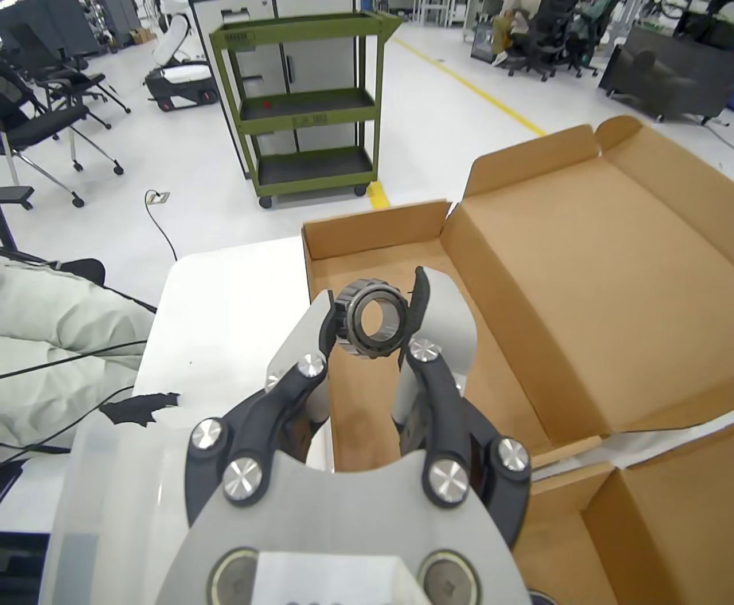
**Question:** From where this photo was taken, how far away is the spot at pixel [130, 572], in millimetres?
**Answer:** 207 millimetres.

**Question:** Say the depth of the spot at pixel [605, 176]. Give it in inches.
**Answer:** 12.6 inches.

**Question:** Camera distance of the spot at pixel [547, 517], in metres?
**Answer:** 0.201 metres.

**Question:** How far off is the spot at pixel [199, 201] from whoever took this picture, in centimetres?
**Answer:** 156.3 centimetres.

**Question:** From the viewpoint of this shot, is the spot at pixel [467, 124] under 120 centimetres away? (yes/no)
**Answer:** No.

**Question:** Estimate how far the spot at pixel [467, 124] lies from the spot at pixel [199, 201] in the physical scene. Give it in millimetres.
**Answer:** 1917 millimetres.

